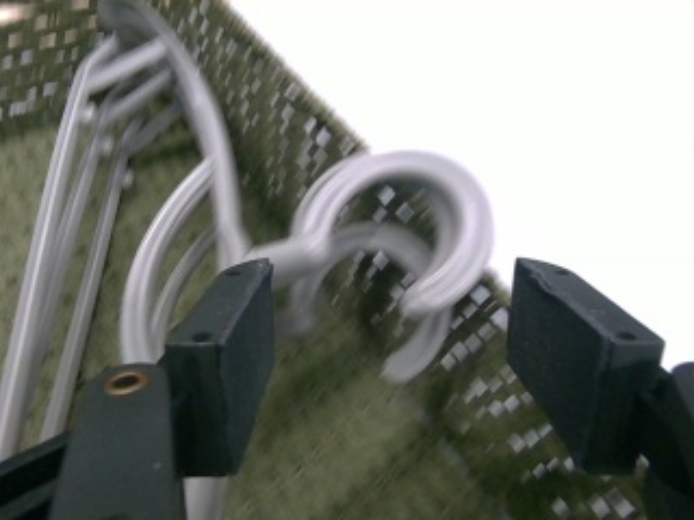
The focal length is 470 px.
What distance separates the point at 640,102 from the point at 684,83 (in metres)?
0.074

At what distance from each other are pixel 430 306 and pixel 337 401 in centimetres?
11.3

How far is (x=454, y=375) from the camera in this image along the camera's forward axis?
0.683 feet

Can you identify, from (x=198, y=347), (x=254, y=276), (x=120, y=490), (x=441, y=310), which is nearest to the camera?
(x=120, y=490)

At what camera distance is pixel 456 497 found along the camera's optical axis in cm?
23.3

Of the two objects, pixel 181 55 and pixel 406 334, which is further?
pixel 181 55

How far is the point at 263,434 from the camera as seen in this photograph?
23.3 centimetres

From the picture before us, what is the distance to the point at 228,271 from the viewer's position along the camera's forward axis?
10.2 centimetres

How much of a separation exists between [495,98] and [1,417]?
39.8 cm

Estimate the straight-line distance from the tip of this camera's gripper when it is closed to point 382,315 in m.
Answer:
0.123

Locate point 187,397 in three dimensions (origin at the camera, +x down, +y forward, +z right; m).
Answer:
(0.021, 0.072, -0.024)

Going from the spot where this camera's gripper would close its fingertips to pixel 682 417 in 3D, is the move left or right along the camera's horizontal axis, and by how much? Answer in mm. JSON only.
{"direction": "right", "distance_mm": 32}

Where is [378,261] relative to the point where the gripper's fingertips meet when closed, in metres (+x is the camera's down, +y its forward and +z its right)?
(-0.006, 0.100, 0.002)

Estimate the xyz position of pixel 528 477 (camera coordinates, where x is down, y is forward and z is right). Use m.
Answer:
(0.094, 0.200, 0.078)

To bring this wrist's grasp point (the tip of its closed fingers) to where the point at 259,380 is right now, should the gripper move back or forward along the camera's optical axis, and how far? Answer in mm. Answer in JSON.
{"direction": "back", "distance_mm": 21}

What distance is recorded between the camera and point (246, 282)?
9.2cm

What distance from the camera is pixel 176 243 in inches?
10.84

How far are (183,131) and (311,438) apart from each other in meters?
0.217

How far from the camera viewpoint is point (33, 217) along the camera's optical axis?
0.269 meters

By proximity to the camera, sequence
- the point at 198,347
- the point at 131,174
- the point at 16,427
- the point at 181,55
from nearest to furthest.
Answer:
the point at 198,347 → the point at 16,427 → the point at 181,55 → the point at 131,174

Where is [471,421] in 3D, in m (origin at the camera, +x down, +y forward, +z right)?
(0.074, 0.214, 0.057)

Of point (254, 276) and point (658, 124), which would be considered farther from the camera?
point (658, 124)

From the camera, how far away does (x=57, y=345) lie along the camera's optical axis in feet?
0.776

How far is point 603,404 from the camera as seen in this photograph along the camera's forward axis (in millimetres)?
72

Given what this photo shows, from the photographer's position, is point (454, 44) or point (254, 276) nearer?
point (254, 276)

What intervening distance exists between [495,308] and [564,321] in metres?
0.089

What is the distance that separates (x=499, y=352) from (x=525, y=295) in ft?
0.288
